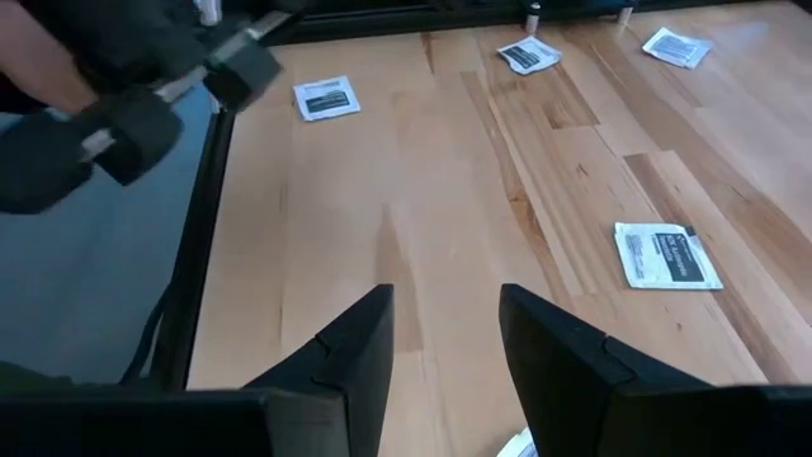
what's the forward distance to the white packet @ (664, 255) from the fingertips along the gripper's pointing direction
approximately 15 centimetres
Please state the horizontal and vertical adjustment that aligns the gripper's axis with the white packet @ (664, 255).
15 centimetres to the right and 5 centimetres down
